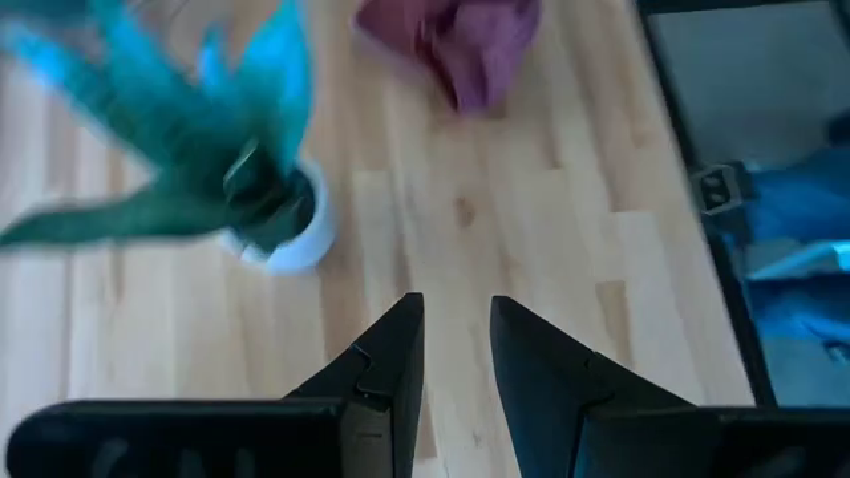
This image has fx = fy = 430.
Prompt: Move the jaws to point at the plant @ <214, 132>: how far each way?
Response: left by 145 millimeters, up by 29 millimeters

Prompt: Forward gap along the gripper's pointing direction between gripper tips and the small white pot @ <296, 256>?
Response: about 261 millimeters

Prompt: Operator question: is the small white pot to the gripper's left in this view?
Response: yep

